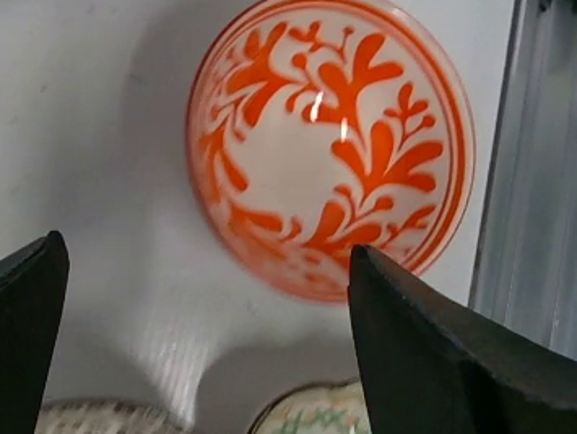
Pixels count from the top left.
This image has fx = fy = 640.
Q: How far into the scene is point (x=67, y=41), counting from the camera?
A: Its depth is about 249 millimeters.
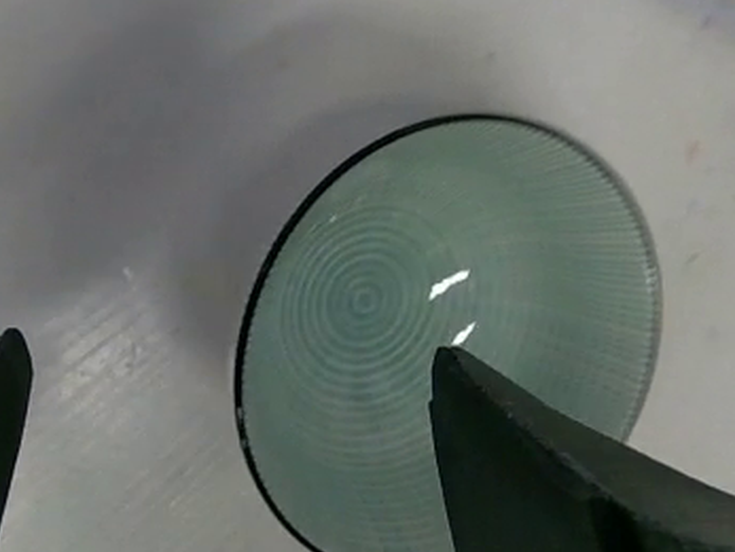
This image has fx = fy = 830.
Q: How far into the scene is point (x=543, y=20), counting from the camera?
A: Its depth is about 259 millimeters.
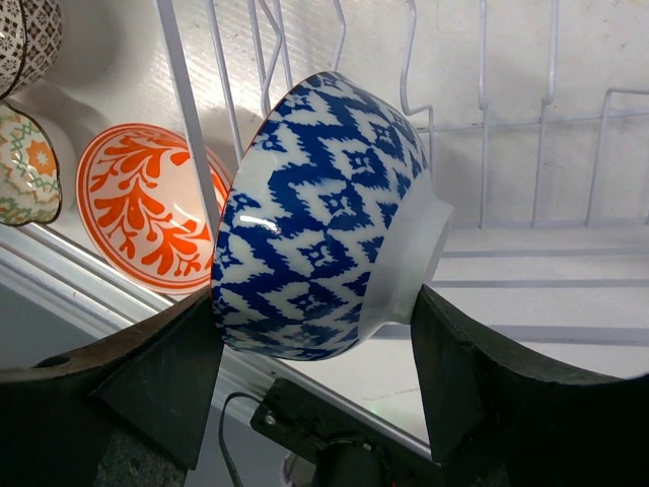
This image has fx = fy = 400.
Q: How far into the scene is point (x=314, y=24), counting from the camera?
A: Its depth is about 242 millimeters.
